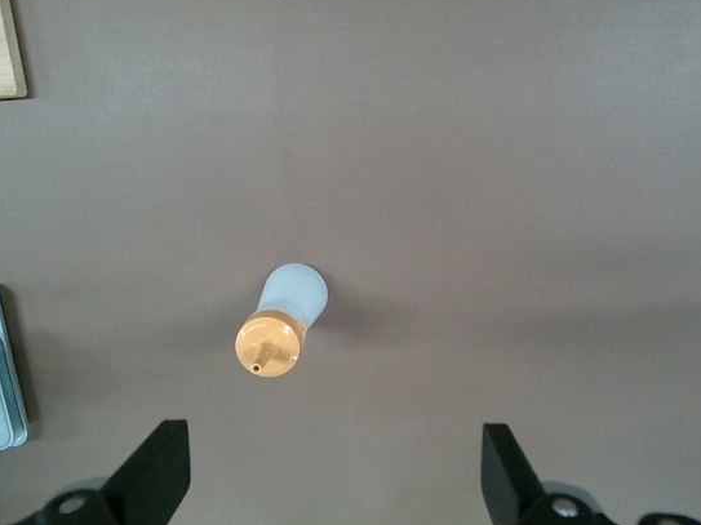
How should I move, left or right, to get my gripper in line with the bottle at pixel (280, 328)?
left
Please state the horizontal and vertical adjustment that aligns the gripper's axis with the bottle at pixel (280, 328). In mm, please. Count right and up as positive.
(-61, -29)
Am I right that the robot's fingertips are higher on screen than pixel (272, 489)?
yes
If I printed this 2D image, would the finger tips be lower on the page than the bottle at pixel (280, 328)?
yes
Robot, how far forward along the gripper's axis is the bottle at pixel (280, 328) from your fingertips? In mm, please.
238
